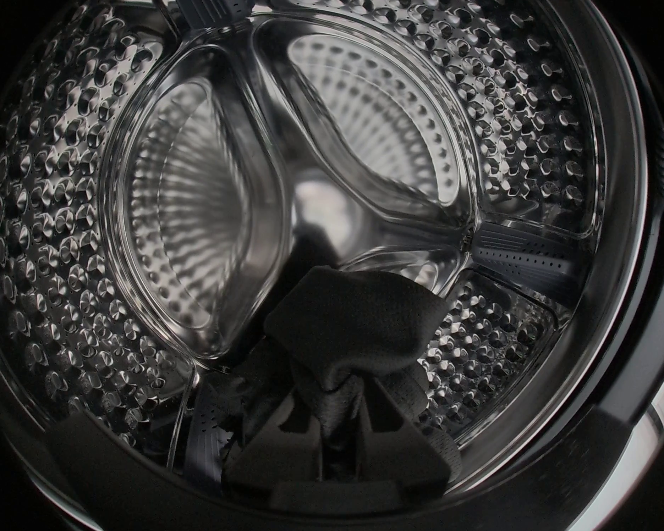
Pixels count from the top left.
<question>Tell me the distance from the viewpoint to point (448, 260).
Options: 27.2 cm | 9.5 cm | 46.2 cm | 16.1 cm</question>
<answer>27.2 cm</answer>
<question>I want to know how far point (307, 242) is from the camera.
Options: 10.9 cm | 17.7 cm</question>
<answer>17.7 cm</answer>
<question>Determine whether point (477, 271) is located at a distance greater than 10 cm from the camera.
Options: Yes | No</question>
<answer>Yes</answer>
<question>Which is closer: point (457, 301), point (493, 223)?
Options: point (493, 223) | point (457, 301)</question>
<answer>point (493, 223)</answer>
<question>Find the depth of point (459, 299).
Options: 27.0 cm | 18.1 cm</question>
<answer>27.0 cm</answer>
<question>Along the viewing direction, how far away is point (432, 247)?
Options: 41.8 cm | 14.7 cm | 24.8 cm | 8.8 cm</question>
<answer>24.8 cm</answer>
